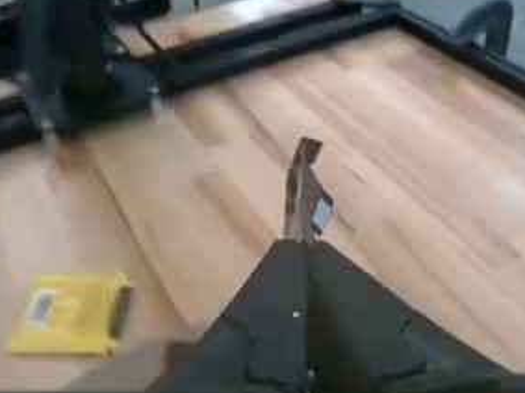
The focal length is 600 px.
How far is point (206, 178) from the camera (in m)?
0.516
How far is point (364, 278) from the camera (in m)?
0.087
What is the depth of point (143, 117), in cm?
60.1
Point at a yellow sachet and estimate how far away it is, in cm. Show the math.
Location: (76, 306)
Opposite edges: (23, 311), (127, 313)
Apparent size = √((127 - 23)² + (313 - 311)²) = 104 px
Physical size ≈ 7.2 cm
Depth = focal length × physical size / apparent size = 600 × 7.2 / 104 = 41.5 cm
